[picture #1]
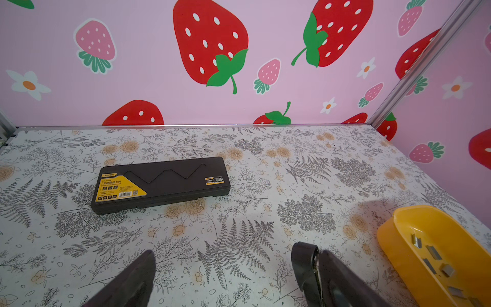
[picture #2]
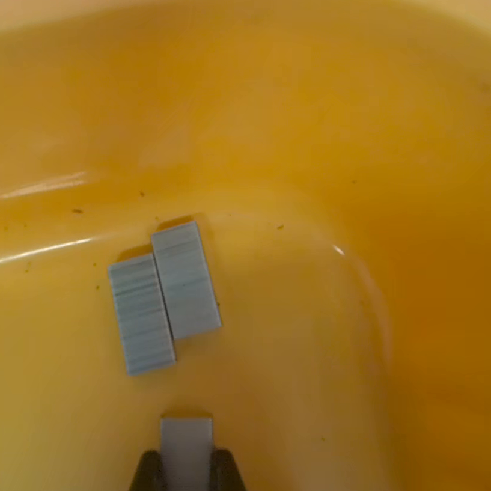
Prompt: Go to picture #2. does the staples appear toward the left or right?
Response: left

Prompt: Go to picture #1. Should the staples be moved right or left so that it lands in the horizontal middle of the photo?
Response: left

